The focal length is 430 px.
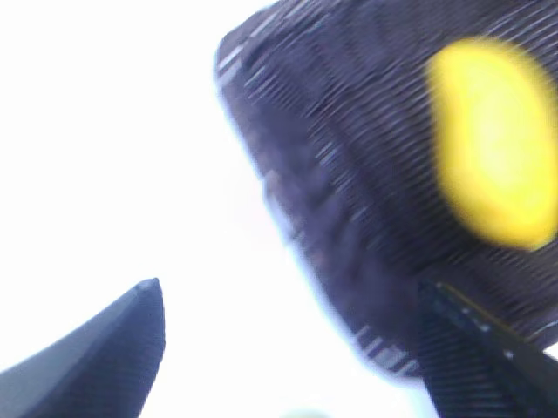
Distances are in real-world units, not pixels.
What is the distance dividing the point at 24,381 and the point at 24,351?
0.281m

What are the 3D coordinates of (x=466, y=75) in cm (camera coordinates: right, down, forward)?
(9.9, -6.6, 23.3)

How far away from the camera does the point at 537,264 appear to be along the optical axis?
0.248m

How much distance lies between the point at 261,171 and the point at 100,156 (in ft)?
0.363

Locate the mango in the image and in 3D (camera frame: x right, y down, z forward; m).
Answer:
(493, 140), at (0.109, -0.029, 0.222)

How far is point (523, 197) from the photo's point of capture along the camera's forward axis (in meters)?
0.219

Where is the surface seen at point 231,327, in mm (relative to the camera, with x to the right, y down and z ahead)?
(-33, 87, 284)

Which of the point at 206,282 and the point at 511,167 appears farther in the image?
the point at 206,282

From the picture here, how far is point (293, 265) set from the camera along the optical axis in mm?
276

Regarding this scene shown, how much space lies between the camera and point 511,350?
0.267ft

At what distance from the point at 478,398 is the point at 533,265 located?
7.69 inches

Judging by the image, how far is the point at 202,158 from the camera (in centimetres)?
28.0

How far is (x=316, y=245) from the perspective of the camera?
10.58 inches

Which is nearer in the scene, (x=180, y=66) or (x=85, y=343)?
(x=85, y=343)

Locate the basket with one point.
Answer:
(349, 174)

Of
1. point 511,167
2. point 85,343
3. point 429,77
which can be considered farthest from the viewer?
point 429,77

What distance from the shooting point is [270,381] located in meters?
0.282

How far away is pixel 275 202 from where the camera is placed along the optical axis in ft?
0.901

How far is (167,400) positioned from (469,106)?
0.265 metres
